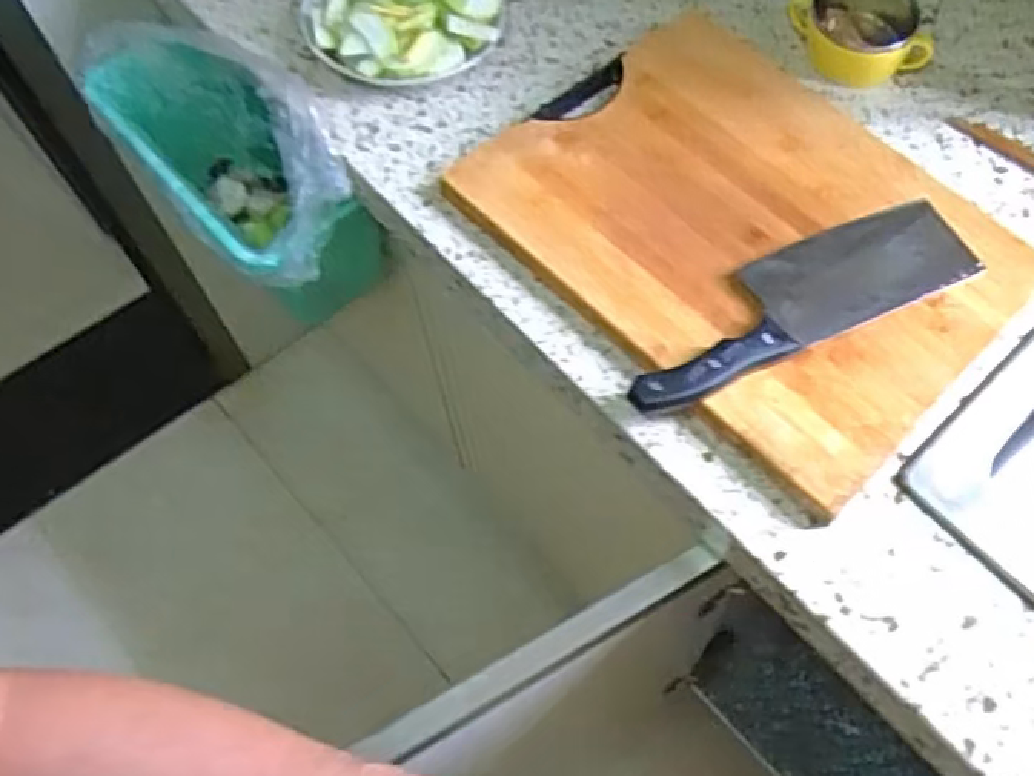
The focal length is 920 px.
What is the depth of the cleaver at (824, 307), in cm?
67.5
